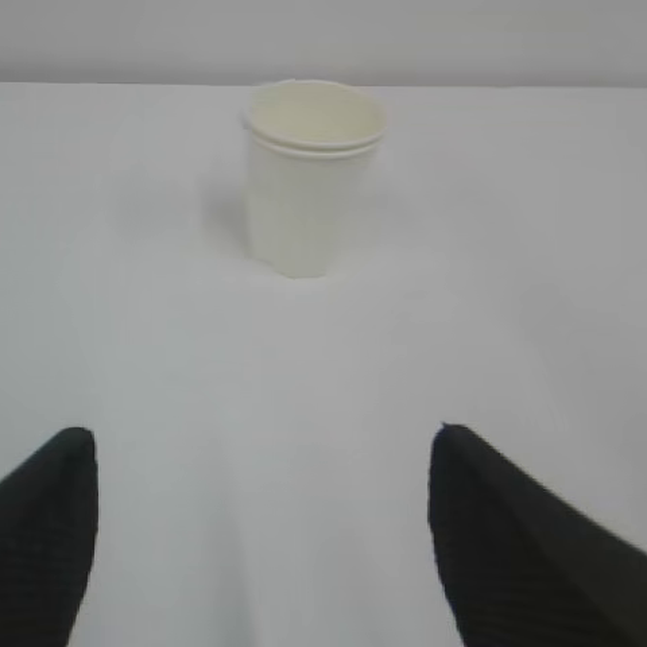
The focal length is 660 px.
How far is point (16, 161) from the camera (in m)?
0.44
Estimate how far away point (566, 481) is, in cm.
27.6
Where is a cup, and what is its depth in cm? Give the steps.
Position in the image: (316, 131)
Edges: (260, 259), (330, 83)
Span in pixels = √((330 − 260)² + (259 − 83)²) = 189 px
Physical span ≈ 10.1 cm
Distance = focal length × physical span / span in pixels = 660 × 10.1 / 189 = 35.3 cm
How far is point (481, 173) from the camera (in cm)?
47.3
